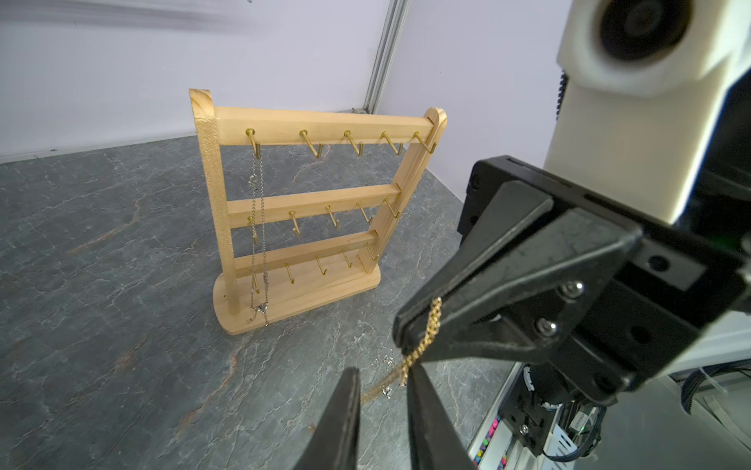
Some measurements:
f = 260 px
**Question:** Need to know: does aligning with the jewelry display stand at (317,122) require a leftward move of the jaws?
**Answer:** Yes.

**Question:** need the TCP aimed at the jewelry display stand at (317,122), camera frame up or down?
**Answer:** Up.

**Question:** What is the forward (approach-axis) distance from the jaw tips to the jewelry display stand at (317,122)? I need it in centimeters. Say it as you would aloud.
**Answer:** Seventeen centimetres.

